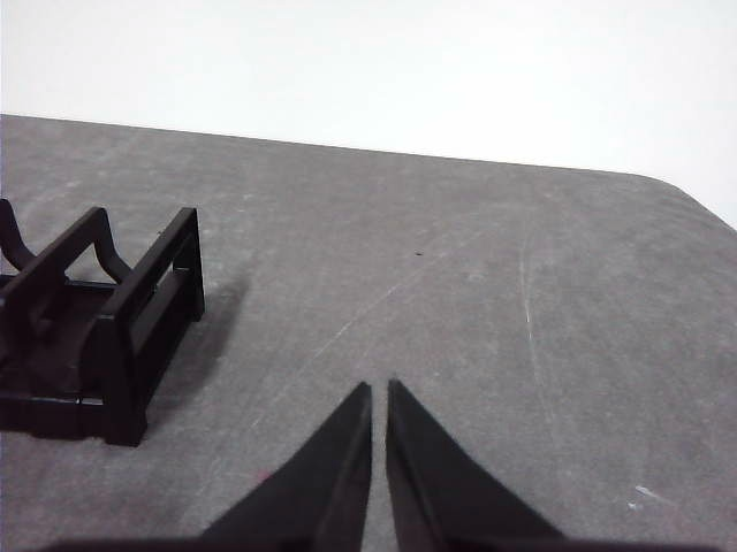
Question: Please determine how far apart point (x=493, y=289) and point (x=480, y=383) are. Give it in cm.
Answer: Approx. 12.0 cm

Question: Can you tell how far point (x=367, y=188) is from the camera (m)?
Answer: Approx. 0.596 m

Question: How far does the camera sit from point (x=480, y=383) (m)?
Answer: Approx. 0.326 m

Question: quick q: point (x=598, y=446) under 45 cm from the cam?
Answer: Yes

